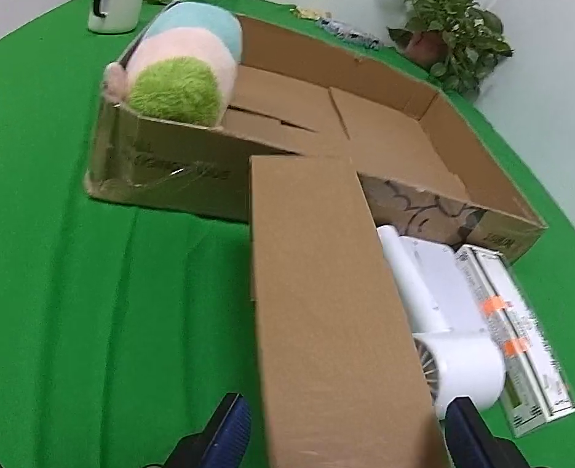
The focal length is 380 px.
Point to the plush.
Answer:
[184, 59]

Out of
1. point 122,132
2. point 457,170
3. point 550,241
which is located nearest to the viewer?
point 122,132

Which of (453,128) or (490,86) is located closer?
(453,128)

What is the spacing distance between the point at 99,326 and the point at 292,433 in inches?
6.23

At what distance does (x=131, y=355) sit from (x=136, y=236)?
0.300ft

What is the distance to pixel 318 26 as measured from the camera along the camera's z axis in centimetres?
103.1

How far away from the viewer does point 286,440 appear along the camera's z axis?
0.105 meters

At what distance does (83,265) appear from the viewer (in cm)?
23.7

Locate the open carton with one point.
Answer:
(381, 121)

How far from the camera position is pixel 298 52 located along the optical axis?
0.516 meters

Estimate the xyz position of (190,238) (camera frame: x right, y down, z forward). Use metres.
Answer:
(-0.071, 0.001, 0.277)

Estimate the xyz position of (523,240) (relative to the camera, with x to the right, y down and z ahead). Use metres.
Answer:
(0.248, -0.001, 0.350)

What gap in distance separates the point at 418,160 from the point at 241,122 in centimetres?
24.7

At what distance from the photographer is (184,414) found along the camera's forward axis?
19.0 centimetres

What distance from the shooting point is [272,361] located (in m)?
0.128

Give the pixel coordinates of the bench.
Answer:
[6, 274]

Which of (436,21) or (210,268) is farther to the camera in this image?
(436,21)

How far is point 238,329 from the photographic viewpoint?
23.8 centimetres

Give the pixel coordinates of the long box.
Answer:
(344, 367)

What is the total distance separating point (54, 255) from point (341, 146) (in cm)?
33.1

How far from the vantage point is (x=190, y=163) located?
0.822 ft
